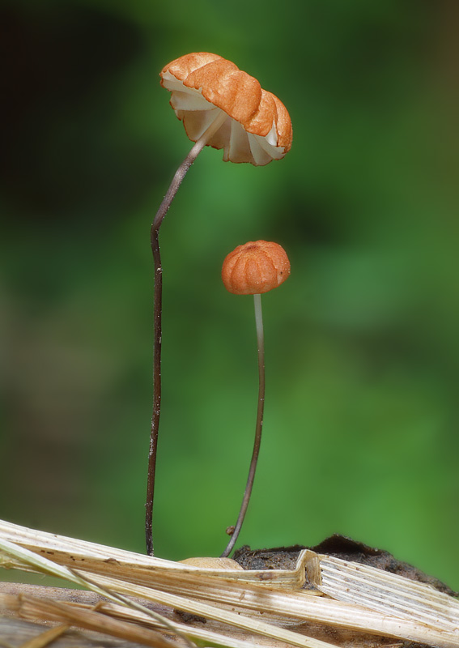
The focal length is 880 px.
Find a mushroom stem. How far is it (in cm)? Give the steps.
Location: (158, 315)
Opposite edges: (148, 552), (219, 111)
Span in pixels = sqrt((219 - 148)^2 + (552 - 111)^2) = 447 px
Physical span ≈ 4.1 cm
Distance from the camera = focal length * physical span / span in pixels = 880 * 4.1 / 447 = 8.1 cm
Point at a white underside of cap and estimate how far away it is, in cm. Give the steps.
Location: (226, 132)
Opposite edges: (163, 83), (279, 158)
Span in pixels = sqrt((279 - 163)^2 + (158 - 83)^2) = 138 px
Physical span ≈ 1.4 cm
Distance from the camera = focal length * physical span / span in pixels = 880 * 1.4 / 138 = 8.9 cm
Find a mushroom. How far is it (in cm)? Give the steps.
Location: (214, 125)
Opposite edges: (149, 550), (234, 64)
Span in pixels = sqrt((234 - 149)^2 + (550 - 64)^2) = 493 px
Physical span ≈ 4.5 cm
Distance from the camera = focal length * physical span / span in pixels = 880 * 4.5 / 493 = 8.0 cm
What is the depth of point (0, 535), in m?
0.069
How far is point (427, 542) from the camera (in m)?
0.116
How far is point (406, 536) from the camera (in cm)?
11.6
